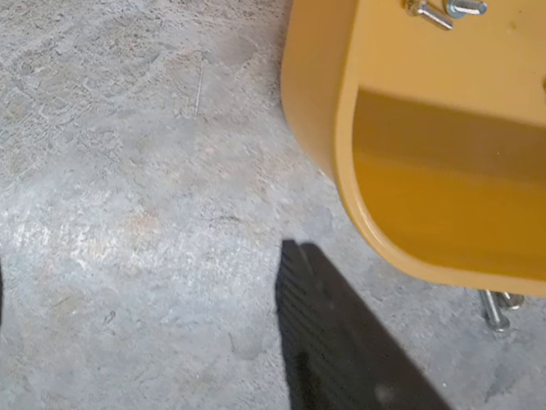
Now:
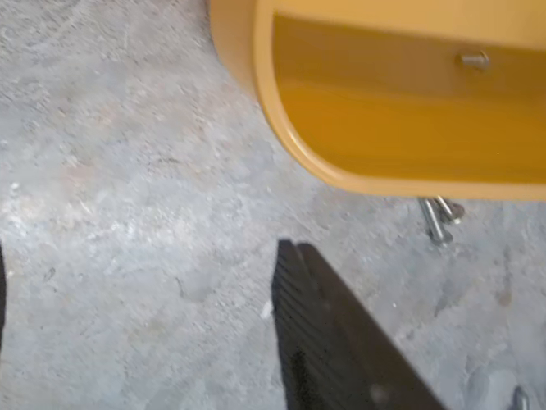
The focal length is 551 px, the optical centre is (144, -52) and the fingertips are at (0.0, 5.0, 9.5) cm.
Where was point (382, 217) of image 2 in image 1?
[437, 294]
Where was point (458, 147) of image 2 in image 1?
[522, 236]
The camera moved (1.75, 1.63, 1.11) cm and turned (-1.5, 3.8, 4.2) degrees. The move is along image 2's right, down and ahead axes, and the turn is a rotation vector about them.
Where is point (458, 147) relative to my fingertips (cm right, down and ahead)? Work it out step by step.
Match in image 1: (522, 236)
Lens distortion: small, but non-square pixels can throw off triangulation
Depth ≈ 20.9 cm
Right of the camera ≈ 12.0 cm
Down from the camera ≈ 7.0 cm
Offset = (right, down, depth) - fingertips = (12.0, 7.0, 20.9) - (0.0, 5.0, 9.5) = (12.0, 2.0, 11.4) cm
If I closed now, would that point be between the fingertips? no
